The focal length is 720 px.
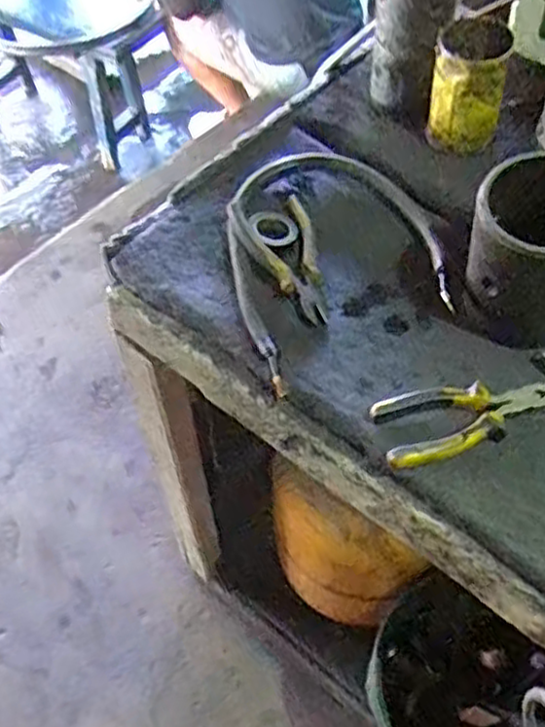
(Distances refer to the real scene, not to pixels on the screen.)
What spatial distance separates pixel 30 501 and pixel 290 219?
0.884 meters

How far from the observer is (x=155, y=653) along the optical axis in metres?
1.210

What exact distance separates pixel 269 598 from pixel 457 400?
71.7cm

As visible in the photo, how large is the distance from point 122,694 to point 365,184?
36.18 inches

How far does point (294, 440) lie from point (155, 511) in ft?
2.521

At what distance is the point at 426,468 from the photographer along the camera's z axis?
1.917 feet

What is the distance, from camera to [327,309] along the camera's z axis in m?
0.675

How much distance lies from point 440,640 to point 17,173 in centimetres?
183.5

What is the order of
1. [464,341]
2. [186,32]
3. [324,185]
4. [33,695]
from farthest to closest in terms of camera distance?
[186,32]
[33,695]
[324,185]
[464,341]

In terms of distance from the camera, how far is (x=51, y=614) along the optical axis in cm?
124.7

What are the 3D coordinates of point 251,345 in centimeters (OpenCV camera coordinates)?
(-1.8, -1.5, 65.7)

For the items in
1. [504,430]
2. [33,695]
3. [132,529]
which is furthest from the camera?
[132,529]

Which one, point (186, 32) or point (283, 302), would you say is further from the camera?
point (186, 32)

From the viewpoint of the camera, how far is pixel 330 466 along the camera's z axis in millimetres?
638

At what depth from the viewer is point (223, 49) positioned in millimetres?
1944

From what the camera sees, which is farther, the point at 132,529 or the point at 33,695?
the point at 132,529

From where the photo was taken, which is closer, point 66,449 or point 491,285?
point 491,285

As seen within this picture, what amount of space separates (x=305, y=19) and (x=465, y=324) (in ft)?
4.693

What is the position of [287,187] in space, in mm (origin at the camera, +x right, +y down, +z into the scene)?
(16, -179, 753)

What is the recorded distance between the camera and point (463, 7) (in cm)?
72.7

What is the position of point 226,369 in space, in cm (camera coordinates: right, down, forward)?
(-4.2, 0.6, 67.7)

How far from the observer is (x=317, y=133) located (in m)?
0.813

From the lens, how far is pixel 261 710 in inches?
44.99
